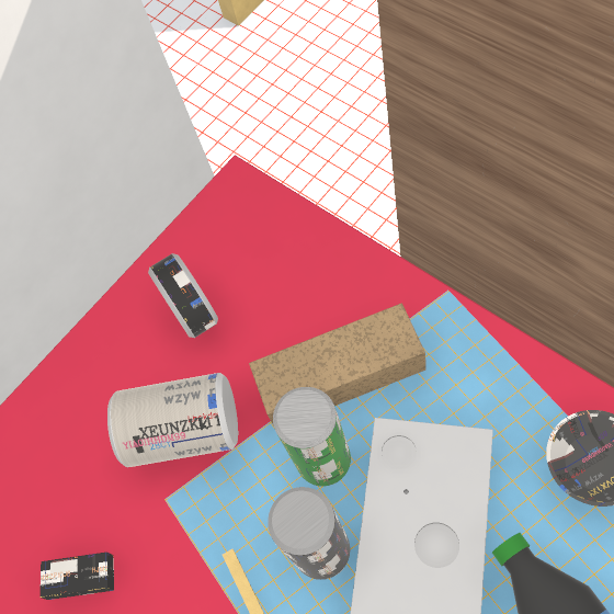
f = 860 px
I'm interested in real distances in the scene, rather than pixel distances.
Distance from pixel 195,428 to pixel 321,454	13 centimeters
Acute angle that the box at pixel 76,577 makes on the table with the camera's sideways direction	6 deg
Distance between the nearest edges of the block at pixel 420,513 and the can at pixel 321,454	2 centimeters
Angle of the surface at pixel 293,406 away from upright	90 deg
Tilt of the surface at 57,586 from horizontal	0 deg
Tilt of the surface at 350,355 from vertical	90 deg
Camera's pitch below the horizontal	63 deg
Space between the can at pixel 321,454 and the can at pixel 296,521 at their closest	3 centimeters
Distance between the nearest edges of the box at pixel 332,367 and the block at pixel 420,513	3 centimeters
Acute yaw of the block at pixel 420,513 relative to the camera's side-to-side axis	81 deg
